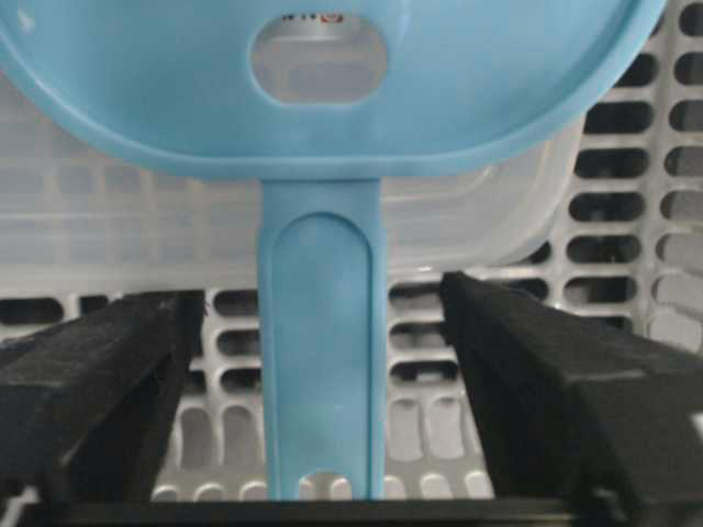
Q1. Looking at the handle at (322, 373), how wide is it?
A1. ~2.5 cm

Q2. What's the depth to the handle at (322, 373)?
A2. ~14.3 cm

